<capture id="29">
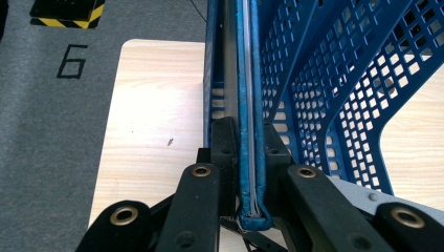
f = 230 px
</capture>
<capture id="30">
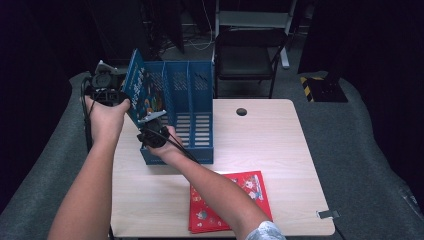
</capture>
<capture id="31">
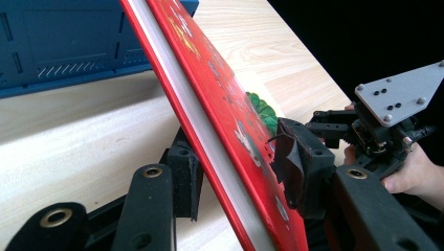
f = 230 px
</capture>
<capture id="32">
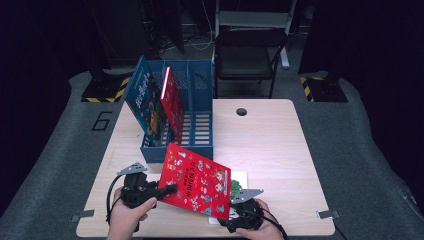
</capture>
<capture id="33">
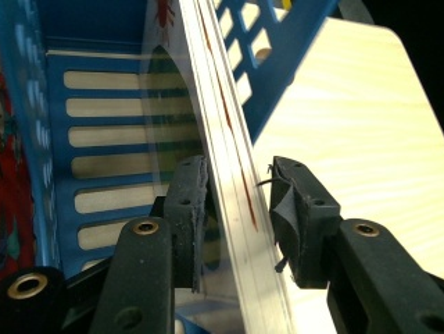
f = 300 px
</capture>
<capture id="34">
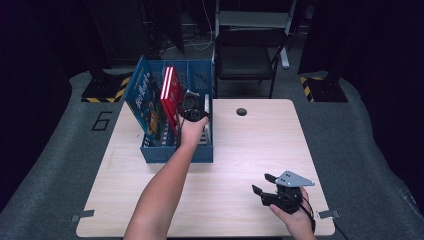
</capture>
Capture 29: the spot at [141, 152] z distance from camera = 38cm
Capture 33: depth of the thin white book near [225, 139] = 11cm
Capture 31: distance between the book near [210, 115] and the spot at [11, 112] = 21cm
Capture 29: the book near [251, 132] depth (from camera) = 8cm
